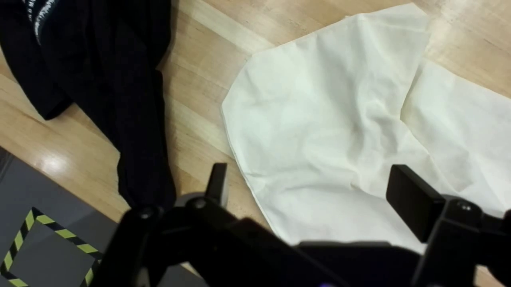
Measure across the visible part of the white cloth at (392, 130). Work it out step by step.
Real span ≈ 31.5 cm
Edge pixels: (250, 188), (492, 91)
Span in pixels = √((492 − 250)² + (188 − 91)²) = 261 px
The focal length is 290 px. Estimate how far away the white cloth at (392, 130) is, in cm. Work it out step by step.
Depth = focal length × real span / span in pixels = 290 × 31.5 / 261 = 35.0 cm
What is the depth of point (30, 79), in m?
0.402
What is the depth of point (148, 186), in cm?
37.9
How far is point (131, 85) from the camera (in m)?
0.357
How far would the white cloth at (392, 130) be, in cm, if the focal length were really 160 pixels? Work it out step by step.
Depth = focal length × real span / span in pixels = 160 × 31.5 / 261 = 19.3 cm
